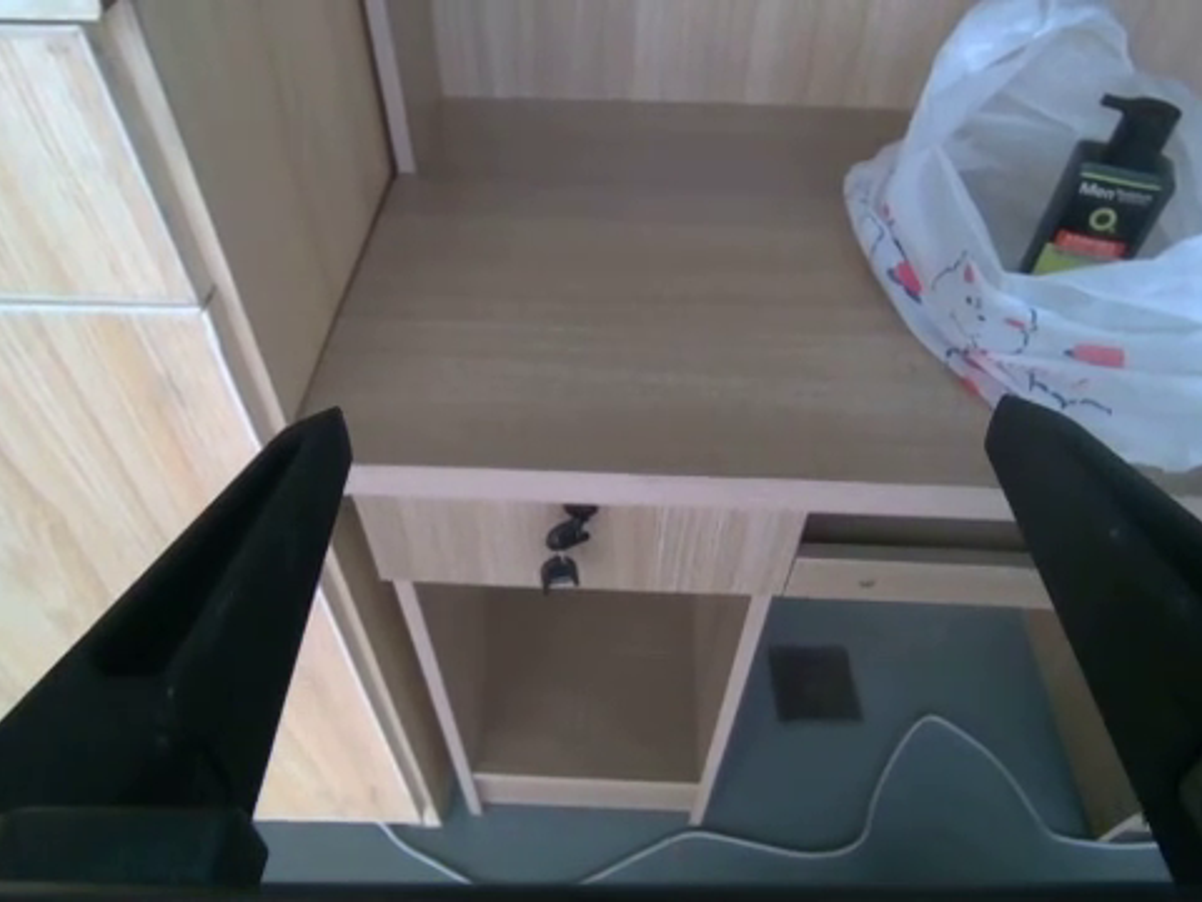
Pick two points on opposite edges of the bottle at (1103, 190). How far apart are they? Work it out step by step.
Physical span ≈ 6.3 cm
Edges: (1066, 173), (1157, 215)
Span in the image = √((1157 - 1066)² + (215 - 173)²) = 100 px
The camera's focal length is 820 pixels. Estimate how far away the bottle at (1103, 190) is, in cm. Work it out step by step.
Depth = focal length · physical span / span in the image = 820 · 6.3 / 100 = 51.7 cm
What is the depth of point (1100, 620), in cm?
10.2
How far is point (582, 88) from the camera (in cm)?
74.3
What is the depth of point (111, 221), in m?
0.36
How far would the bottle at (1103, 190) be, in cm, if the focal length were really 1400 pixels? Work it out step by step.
Depth = focal length · physical span / span in the image = 1400 · 6.3 / 100 = 88.2 cm
